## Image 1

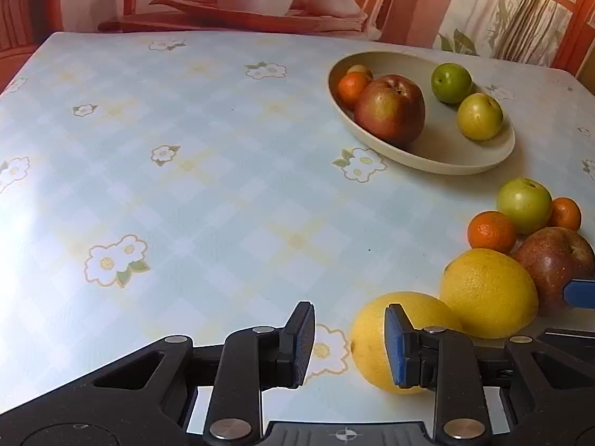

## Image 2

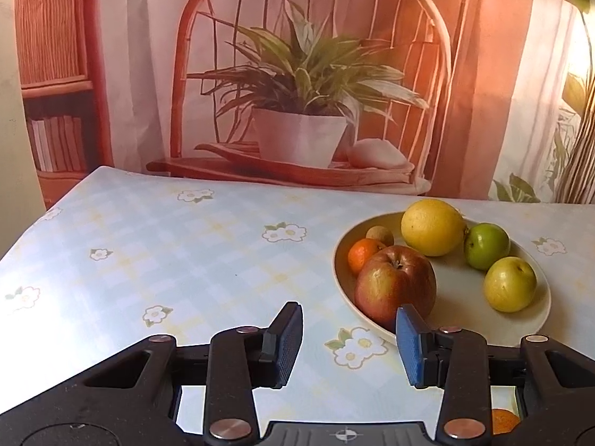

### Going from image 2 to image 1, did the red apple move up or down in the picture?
Up

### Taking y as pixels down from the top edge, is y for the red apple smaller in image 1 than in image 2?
Yes

